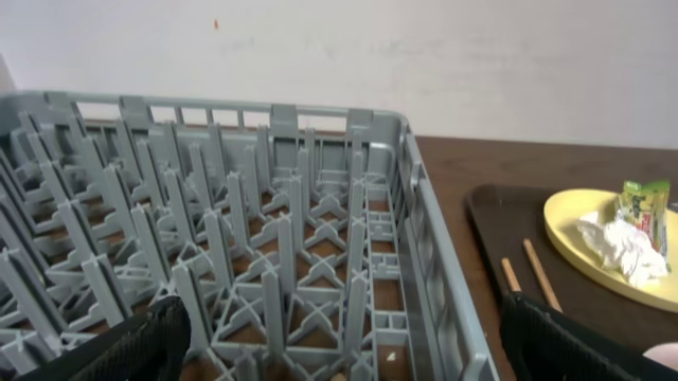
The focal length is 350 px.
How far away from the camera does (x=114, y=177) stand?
0.988 feet

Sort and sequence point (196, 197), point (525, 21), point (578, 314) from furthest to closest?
point (525, 21), point (196, 197), point (578, 314)

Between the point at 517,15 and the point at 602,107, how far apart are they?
23.1cm

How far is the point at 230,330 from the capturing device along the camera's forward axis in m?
0.259

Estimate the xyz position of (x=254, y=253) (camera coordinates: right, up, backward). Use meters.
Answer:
(-0.081, -0.058, -0.321)

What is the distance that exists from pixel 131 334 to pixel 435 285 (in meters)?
0.186

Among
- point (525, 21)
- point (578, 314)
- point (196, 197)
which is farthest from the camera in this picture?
point (525, 21)

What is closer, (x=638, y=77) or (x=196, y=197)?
(x=196, y=197)

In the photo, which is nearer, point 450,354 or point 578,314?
point 450,354

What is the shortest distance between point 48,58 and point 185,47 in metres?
0.229

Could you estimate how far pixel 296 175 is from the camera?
41.4cm

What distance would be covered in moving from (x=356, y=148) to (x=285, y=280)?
0.193 metres

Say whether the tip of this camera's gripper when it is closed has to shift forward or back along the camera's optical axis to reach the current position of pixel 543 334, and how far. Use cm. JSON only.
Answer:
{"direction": "back", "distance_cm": 1.9}

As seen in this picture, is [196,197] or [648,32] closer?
[196,197]

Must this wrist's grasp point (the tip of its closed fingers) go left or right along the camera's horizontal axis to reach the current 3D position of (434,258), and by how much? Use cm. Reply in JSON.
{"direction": "right", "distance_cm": 6.3}

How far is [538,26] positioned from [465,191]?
0.952ft

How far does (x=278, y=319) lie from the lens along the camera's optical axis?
223 mm

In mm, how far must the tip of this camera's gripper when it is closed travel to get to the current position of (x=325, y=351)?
170

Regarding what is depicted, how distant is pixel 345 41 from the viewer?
1.761 feet

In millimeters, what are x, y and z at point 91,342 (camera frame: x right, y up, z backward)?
(-49, -30, -66)

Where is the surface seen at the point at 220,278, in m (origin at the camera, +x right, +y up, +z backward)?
(-0.100, -0.072, -0.283)

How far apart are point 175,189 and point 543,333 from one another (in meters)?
0.306

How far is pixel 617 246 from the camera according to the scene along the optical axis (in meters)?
0.325

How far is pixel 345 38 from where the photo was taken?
1.755 feet

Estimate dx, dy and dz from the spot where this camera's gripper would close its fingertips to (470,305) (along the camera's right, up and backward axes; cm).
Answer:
(6.9, -2.6, -8.4)

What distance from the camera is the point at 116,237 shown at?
34.9 centimetres

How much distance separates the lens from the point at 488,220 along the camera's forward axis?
0.403 m
